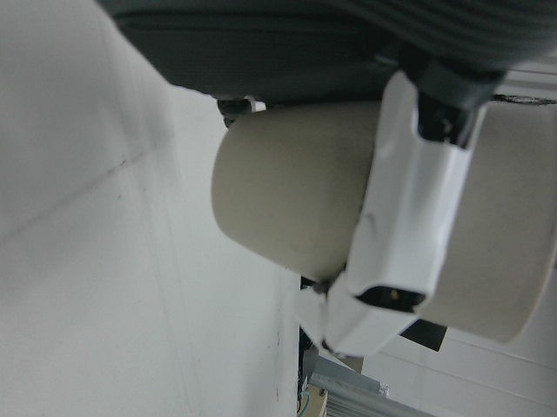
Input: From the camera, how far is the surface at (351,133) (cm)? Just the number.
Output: 10.6
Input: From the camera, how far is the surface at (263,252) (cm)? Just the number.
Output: 12.8
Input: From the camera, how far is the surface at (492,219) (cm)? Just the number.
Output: 8.9
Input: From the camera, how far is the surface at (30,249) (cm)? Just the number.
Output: 24.2
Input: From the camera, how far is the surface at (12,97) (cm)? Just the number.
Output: 21.3
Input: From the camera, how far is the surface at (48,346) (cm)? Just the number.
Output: 27.0
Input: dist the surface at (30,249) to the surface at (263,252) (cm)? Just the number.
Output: 18.5
